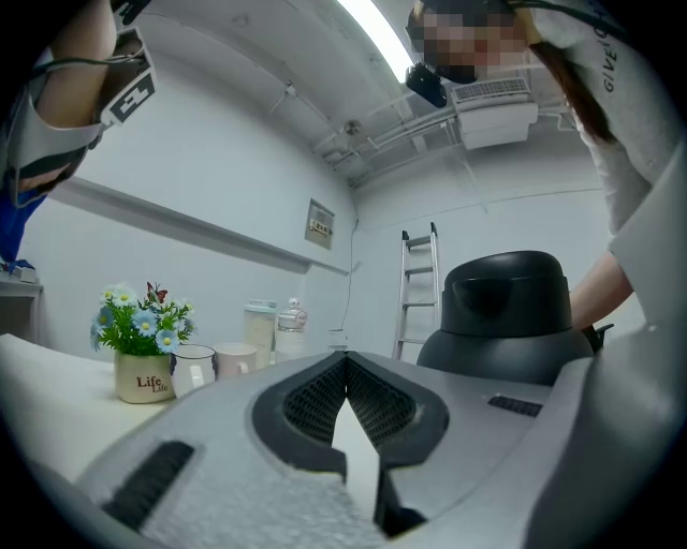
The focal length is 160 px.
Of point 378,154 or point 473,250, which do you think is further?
point 378,154

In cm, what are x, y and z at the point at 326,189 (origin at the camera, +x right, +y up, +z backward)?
(-24.2, 119.5, -215.4)

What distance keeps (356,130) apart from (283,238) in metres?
1.51

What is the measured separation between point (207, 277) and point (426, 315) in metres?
2.12

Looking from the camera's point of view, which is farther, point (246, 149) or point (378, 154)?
point (378, 154)

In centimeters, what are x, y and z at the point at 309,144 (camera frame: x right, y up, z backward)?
(-48.9, 184.8, -193.9)

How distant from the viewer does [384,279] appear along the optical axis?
2065 millimetres

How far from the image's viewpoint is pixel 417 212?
6.584 ft

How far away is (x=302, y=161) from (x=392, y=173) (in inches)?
57.38

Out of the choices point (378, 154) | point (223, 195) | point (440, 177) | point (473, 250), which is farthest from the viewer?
point (378, 154)

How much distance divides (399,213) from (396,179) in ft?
2.17

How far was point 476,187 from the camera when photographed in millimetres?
1552

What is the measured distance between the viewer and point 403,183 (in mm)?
2220

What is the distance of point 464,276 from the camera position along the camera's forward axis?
0.299 ft

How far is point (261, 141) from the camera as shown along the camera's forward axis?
4.412 ft

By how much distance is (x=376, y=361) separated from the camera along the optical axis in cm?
9.3

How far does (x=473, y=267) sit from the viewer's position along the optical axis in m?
0.09
